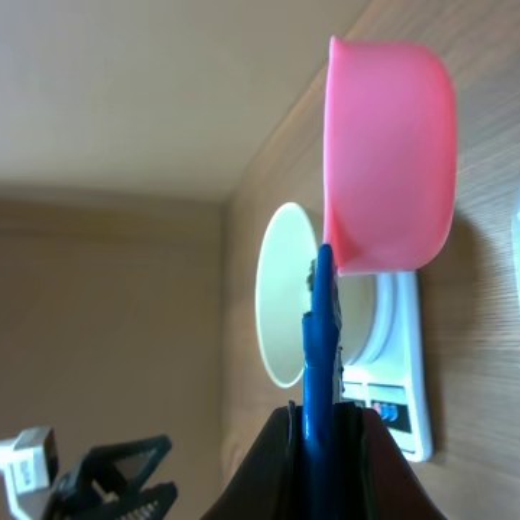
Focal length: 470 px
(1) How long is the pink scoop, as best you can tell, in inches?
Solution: 2.6 inches
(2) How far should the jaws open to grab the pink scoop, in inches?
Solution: 1.5 inches
